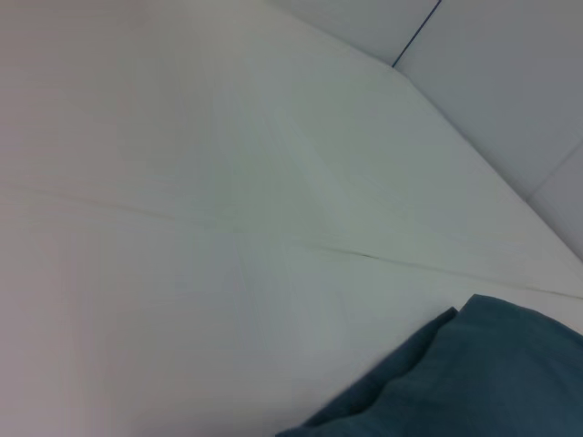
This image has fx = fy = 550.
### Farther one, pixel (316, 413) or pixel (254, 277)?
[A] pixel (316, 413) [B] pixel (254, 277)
B

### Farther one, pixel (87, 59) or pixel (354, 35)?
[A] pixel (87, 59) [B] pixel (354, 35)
B

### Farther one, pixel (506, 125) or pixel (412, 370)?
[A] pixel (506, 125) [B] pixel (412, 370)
A

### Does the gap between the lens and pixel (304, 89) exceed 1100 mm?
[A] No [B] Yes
A

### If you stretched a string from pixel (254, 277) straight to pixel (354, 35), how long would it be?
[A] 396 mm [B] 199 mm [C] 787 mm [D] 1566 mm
C

